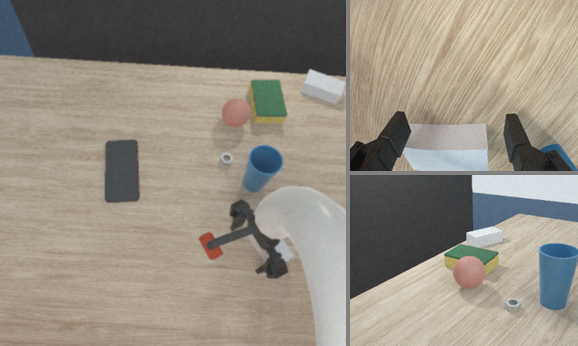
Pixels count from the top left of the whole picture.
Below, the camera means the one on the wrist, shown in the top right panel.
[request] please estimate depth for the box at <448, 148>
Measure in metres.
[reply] Roughly 0.123 m.
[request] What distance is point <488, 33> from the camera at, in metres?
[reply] Approximately 0.107 m.
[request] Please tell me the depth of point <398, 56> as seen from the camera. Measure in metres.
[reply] 0.121 m, roughly.
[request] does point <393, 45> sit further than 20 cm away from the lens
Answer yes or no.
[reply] No.
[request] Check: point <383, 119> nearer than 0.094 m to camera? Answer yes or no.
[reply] No.
